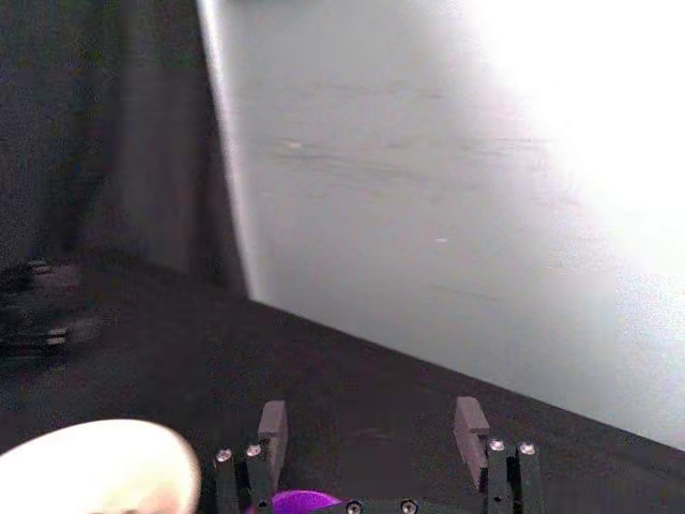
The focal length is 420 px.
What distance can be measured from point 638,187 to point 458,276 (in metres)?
0.292

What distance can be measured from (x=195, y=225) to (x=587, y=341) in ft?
2.522

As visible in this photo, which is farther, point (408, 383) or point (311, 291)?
point (311, 291)

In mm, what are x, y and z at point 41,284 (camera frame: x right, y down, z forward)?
(-281, 25, 390)

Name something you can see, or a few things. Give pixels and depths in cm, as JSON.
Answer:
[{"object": "bowl", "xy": [97, 467], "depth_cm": 27.6}]

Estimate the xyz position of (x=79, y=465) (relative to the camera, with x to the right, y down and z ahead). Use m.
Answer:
(-0.170, 0.135, 0.271)

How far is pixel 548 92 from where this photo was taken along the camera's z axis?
58.0 centimetres

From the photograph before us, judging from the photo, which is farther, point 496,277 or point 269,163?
point 269,163

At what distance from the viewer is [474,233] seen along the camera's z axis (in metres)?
0.699

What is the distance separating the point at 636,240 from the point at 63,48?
952mm

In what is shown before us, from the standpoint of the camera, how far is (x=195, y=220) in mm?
901

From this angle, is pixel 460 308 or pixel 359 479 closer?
pixel 359 479

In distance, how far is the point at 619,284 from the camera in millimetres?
605

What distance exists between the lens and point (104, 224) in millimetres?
846

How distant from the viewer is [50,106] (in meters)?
0.721

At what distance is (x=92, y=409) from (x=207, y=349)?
0.128m

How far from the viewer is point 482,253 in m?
0.703

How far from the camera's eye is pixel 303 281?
3.124ft
